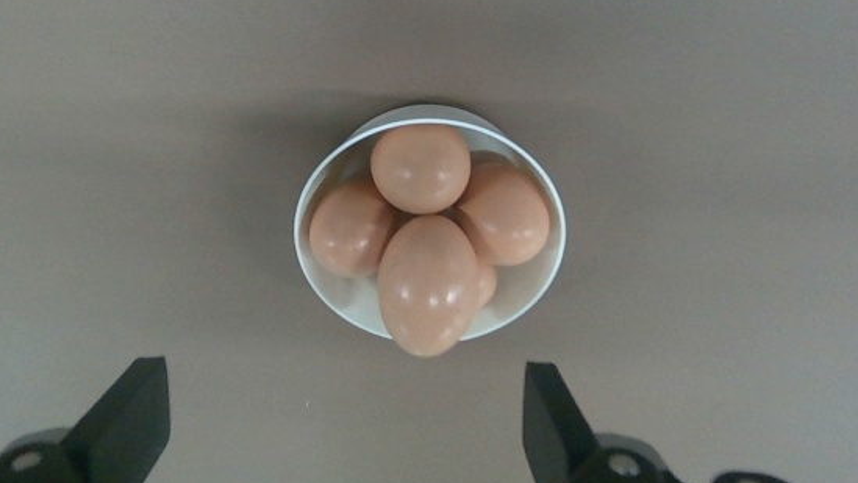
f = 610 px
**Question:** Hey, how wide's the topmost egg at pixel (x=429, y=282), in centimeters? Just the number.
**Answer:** 4.9

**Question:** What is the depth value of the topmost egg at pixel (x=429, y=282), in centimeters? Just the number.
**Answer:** 24.1

